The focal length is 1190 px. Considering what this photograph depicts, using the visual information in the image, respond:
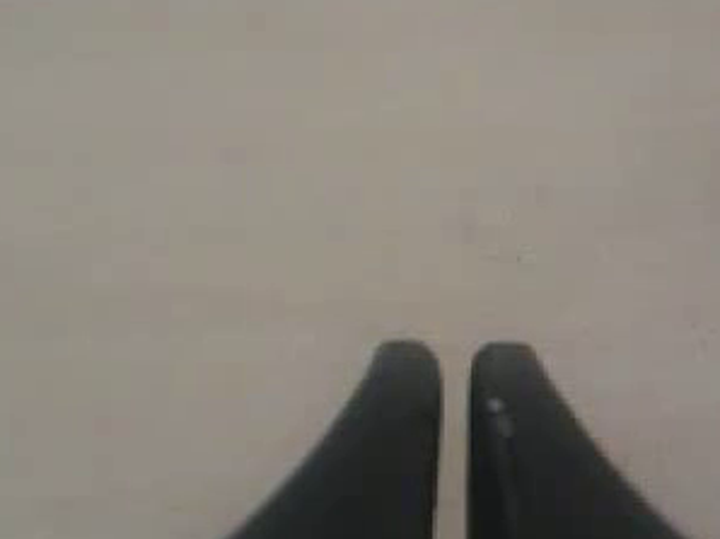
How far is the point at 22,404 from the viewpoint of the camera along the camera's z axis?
0.384 m

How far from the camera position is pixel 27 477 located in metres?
0.360

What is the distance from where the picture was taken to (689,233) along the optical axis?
1.395ft

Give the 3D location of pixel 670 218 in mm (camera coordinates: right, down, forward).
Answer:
(115, -18, 434)

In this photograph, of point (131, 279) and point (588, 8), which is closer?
point (131, 279)

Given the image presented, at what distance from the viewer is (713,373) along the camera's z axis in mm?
366

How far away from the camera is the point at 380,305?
1.336 ft

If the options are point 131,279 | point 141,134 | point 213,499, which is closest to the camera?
point 213,499

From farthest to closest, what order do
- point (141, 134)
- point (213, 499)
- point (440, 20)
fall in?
point (440, 20), point (141, 134), point (213, 499)

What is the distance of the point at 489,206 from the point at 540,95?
9.4 cm

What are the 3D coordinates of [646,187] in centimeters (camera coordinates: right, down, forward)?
(11.1, -3.1, 45.2)

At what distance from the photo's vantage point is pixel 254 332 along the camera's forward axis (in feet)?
1.321

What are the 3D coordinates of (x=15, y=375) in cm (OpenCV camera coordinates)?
(-10.8, 3.2, 39.5)

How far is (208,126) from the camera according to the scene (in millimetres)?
516

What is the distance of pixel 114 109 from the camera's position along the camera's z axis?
0.536 m

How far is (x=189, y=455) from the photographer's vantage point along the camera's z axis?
0.360 meters

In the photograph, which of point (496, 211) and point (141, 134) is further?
point (141, 134)

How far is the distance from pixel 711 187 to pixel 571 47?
0.139 m

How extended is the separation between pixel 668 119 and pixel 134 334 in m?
0.239

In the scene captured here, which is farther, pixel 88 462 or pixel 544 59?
pixel 544 59

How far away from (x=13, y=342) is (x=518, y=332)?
6.51 inches

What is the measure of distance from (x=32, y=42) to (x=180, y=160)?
0.494ft

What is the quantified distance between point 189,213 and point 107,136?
3.01 inches
